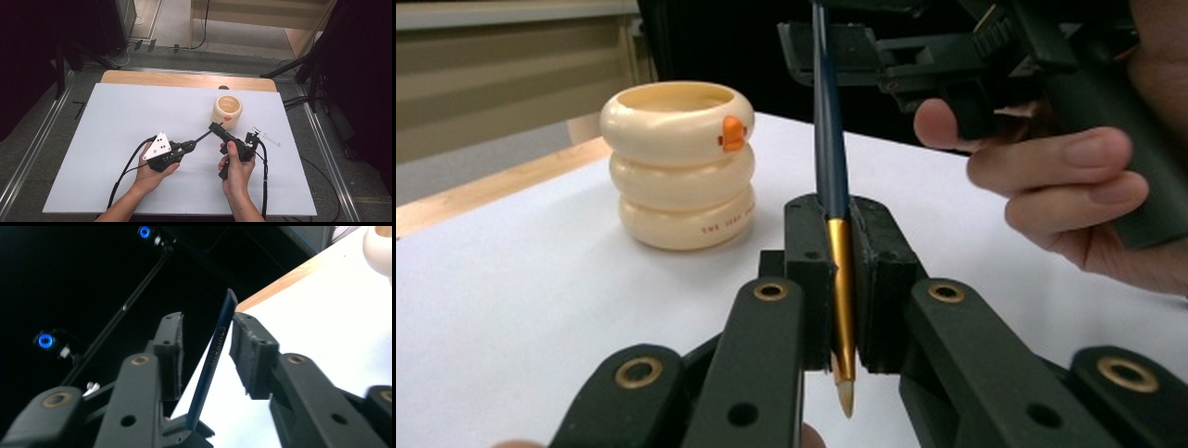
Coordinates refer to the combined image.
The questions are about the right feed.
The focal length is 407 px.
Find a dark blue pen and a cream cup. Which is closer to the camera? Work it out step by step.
Dark blue pen: at (830, 168), depth: about 11.2 cm
Cream cup: at (679, 163), depth: about 25.2 cm
Depths: 11.2 < 25.2
Closer to the camera: dark blue pen
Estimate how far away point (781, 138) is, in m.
0.477
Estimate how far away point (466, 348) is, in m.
0.215
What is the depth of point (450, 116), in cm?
125.4
